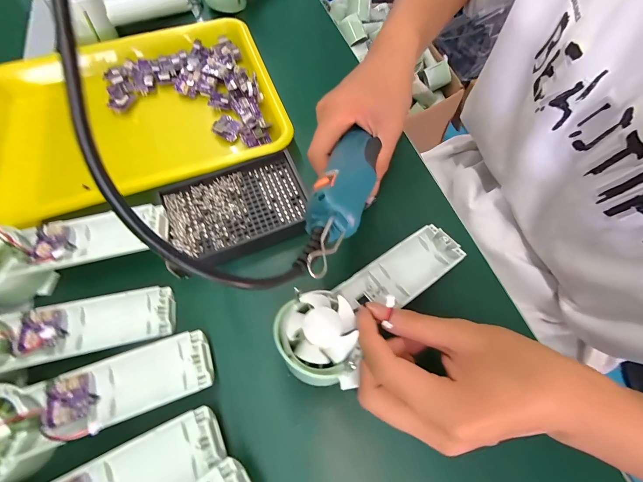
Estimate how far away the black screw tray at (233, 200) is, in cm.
28.4
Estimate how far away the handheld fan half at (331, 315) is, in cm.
23.1
